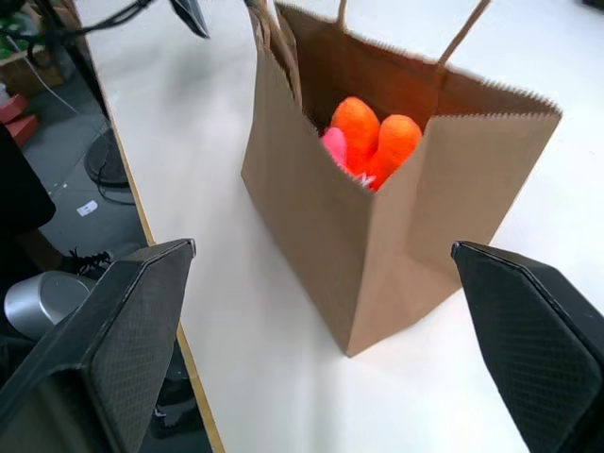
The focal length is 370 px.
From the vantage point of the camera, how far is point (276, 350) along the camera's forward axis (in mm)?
233

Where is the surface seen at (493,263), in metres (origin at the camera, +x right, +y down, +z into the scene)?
(0.043, 0.008, 0.081)

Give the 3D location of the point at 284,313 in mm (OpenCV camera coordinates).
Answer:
(-8, 58, 248)

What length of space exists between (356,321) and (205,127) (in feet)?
0.910

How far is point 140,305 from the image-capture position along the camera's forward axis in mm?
68

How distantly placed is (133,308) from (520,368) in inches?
2.92

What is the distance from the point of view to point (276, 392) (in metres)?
0.218

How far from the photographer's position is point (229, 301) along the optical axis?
0.852 ft

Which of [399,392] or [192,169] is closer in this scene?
[399,392]

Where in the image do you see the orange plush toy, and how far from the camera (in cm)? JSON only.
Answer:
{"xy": [372, 141], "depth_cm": 25.3}

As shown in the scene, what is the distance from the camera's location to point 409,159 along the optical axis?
0.479 ft

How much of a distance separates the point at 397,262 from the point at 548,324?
12.3cm

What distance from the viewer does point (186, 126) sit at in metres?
0.397

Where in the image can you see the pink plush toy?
(333, 148)

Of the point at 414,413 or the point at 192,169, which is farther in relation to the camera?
the point at 192,169

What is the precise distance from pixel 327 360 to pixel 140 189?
0.235 meters

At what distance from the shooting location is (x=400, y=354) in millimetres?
220

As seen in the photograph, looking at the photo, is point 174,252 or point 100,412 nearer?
point 100,412

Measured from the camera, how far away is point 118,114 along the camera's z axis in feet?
1.385
